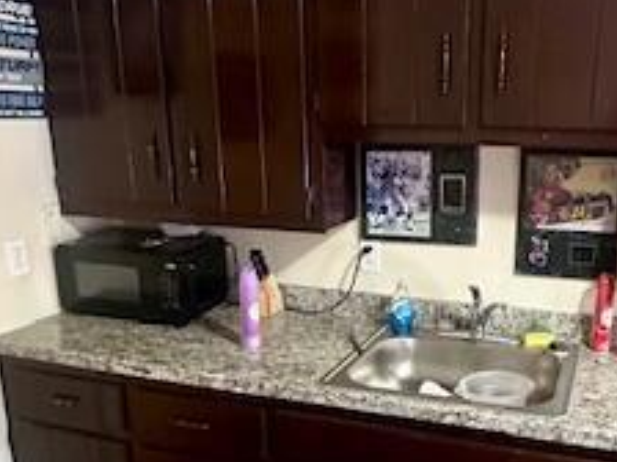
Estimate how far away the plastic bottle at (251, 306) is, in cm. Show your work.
Endpoints: (247, 260), (250, 351)
Real span ≈ 26.9 cm
Span in the image = √((250 − 247)² + (351 − 260)²) = 91 px
Focal length ≈ 710 px
Depth = focal length × real span / span in the image = 710 × 26.9 / 91 = 209.9 cm
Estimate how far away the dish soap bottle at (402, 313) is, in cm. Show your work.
Endpoints: (402, 289), (401, 338)
Real span ≈ 15.7 cm
Span in the image = √((402 − 401)² + (338 − 289)²) = 49 px
Depth = focal length × real span / span in the image = 710 × 15.7 / 49 = 227.5 cm
